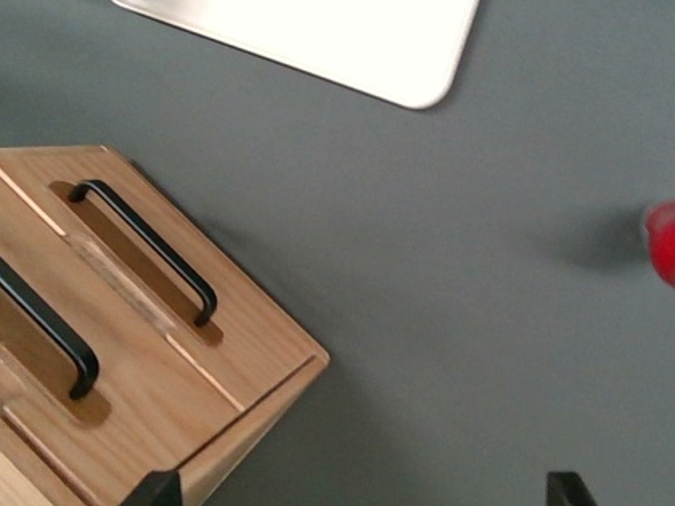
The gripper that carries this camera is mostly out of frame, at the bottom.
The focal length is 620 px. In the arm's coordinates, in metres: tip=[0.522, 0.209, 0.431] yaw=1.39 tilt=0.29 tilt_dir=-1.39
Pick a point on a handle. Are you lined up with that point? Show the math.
Handle: at (55, 326)
Where the gripper would land: (518, 219)
Error right in the image ≈ -0.268 m
Error up in the image ≈ -0.035 m
Image right, in the arm's axes = (cos(yaw), sin(yaw)) = (cos(1.39), sin(1.39)) = (0.180, 0.984)
Image up, in the arm's axes = (-sin(yaw), cos(yaw)) = (-0.984, 0.180)
Move = error right × image right + error up × image up = -0.268 × (0.180, 0.984) + (-0.035) × (-0.984, 0.180) = (-0.014, -0.270) m
Target = tip + move = (0.522, 0.209) + (-0.014, -0.270) = (0.508, -0.061) m
Distance to move = √((-0.014)² + (-0.270)²) = 0.270 m
Lined up (within 0.02 m)? 0.270 ≥ 0.02, so no
